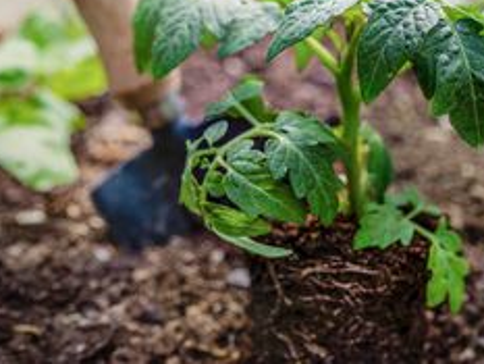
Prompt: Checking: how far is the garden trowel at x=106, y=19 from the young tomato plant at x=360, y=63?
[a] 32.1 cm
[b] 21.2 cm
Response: b

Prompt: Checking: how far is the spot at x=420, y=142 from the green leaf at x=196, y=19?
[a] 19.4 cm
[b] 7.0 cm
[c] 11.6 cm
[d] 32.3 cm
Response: d

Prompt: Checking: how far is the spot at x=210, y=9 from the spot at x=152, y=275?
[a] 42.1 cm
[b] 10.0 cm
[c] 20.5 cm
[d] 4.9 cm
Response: c

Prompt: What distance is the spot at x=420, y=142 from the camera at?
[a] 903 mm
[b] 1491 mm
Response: a

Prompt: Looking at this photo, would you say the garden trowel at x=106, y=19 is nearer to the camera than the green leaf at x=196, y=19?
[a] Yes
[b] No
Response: b

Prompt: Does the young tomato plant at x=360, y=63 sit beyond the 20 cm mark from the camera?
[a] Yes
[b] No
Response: a

